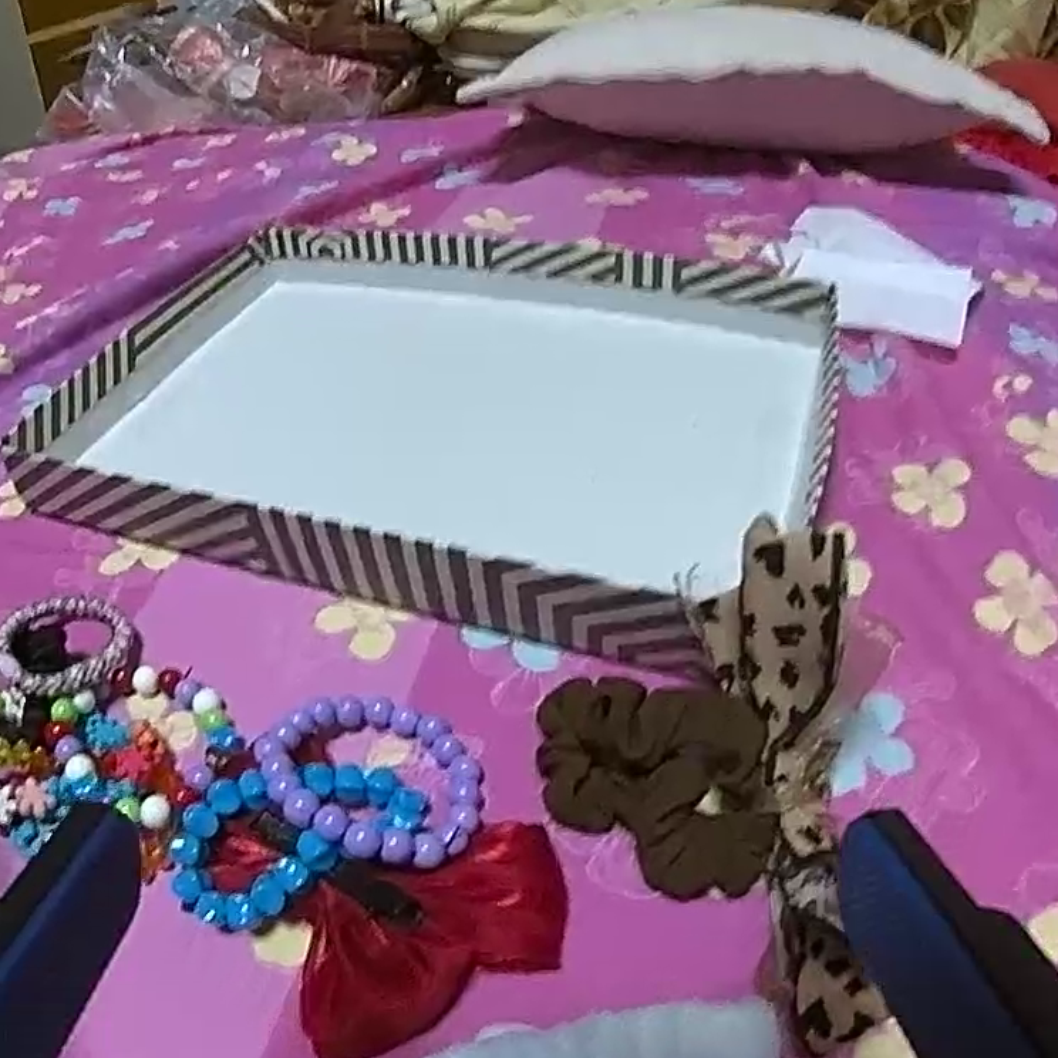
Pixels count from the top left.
For the striped box located at (377, 562) to get to the brown scrunchie, it must be dragged across the image to the right.
In this shot, the vertical image direction of the striped box located at (377, 562) with respect to the brown scrunchie is up.
